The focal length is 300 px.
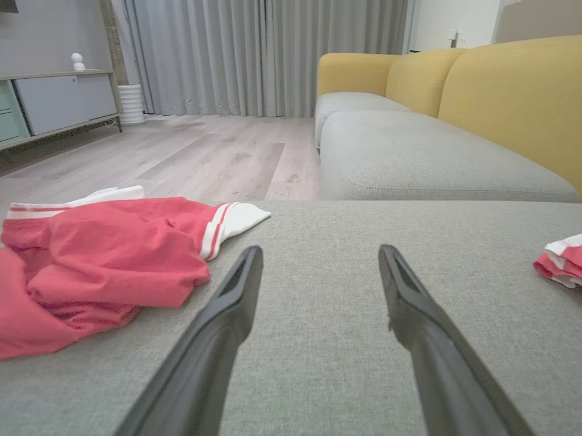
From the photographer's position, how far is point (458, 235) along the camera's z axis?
0.32 meters

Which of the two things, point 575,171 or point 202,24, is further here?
point 202,24

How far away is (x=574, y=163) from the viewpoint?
0.66 m

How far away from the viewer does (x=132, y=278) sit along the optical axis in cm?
21.4

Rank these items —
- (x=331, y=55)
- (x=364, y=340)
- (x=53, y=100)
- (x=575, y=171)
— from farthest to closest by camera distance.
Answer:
(x=331, y=55) → (x=53, y=100) → (x=575, y=171) → (x=364, y=340)

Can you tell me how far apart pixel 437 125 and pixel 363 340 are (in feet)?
3.69

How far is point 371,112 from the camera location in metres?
1.38

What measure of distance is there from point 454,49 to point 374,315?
1.79 metres

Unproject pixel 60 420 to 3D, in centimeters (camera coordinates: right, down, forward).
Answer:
(-13.1, 11.5, 16.7)

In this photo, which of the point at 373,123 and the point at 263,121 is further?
the point at 263,121

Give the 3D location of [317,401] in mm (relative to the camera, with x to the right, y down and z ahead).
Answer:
(15, 108, 167)

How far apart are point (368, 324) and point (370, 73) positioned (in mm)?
2804

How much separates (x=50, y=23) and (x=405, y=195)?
10.324 ft

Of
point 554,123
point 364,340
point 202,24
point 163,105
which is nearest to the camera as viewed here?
point 364,340

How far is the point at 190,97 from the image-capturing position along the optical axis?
12.101 feet

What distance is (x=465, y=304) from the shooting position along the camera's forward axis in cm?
22.2

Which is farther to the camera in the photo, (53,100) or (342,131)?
(53,100)

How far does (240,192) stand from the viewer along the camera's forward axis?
4.859 feet

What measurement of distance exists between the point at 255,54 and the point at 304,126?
3.641 ft

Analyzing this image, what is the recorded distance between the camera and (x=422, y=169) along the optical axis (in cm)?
64.2

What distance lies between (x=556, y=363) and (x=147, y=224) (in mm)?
323

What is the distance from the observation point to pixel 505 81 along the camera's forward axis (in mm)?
964

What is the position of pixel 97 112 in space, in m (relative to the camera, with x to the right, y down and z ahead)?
(-1.517, -0.830, 2.473)
